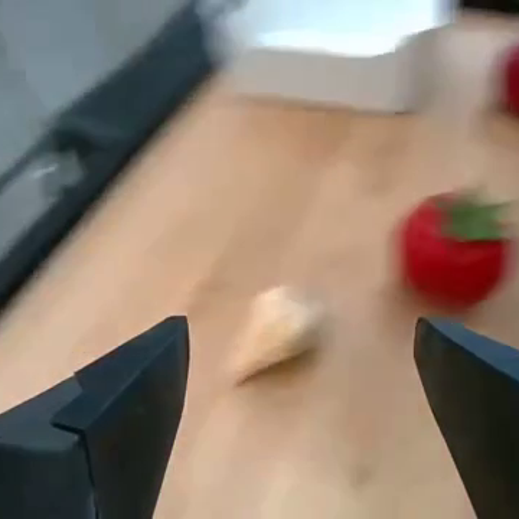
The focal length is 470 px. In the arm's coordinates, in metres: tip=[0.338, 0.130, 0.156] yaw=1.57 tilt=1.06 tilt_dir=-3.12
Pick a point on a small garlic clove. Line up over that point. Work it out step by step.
Small garlic clove: at (278, 330)
Going straight down, the gripper lands at: (296, 514)
Gap right in the picture ≈ -0.006 m
Gap up in the picture ≈ 0.088 m
Picture right, in the arm's axes = (cos(yaw), sin(yaw)) = (cos(1.57), sin(1.57)) = (0.001, 1.000)
Picture up, in the arm's axes = (-sin(yaw), cos(yaw)) = (-1.000, 0.001)
Move = gap right * picture right + gap up * picture up = -0.006 * (0.001, 1.000) + 0.088 * (-1.000, 0.001) = (-0.088, -0.006) m
Target = tip + move = (0.338, 0.130) + (-0.088, -0.006) = (0.250, 0.124) m
Length of the move = sqrt((-0.088)^2 + (-0.006)^2) = 0.088 m
Lined up to begin with (within 0.02 m)? 0.088 >= 0.02, so no
